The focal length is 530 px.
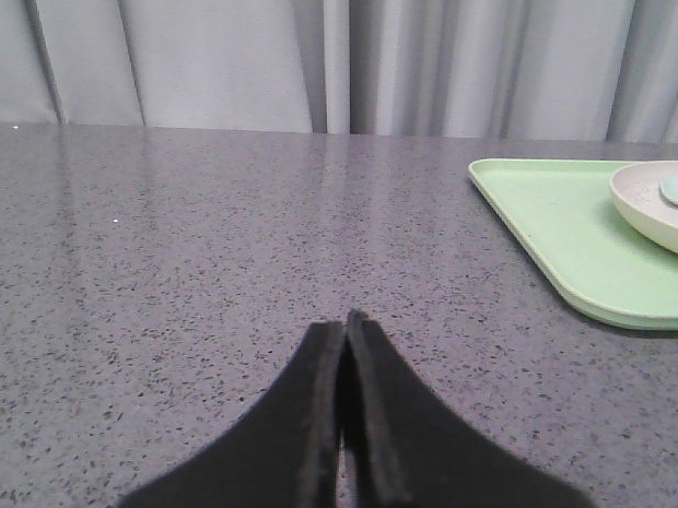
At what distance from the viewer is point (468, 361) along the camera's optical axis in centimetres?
24.8

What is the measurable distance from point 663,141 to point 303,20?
1.458 feet

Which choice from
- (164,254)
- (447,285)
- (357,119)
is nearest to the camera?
(447,285)

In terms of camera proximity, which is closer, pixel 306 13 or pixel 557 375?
pixel 557 375

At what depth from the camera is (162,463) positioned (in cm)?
19.2

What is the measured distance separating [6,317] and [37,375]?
5.6 centimetres

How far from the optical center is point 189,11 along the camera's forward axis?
568 millimetres

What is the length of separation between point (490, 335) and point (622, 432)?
7.1 cm

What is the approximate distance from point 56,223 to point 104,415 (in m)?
0.21

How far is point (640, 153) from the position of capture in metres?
0.59

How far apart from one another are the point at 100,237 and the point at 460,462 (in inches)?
13.22

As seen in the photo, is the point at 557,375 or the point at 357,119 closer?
the point at 557,375

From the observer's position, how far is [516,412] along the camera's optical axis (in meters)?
0.22

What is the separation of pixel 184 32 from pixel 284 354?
0.46 metres

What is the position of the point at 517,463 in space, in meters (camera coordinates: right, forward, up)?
(0.022, 0.066, -0.025)

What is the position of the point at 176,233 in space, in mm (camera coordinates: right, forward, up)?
(-110, 364, 14)

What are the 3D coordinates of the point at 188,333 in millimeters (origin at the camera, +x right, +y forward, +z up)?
(-72, 261, -38)

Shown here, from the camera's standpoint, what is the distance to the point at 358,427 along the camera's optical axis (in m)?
0.09

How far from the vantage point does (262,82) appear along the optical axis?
59.9 cm

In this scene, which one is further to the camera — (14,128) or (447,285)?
(14,128)

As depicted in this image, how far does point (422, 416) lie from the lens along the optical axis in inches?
3.10

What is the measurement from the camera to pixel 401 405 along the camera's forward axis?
8.2 centimetres

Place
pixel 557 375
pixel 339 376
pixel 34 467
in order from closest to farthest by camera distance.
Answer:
1. pixel 339 376
2. pixel 34 467
3. pixel 557 375
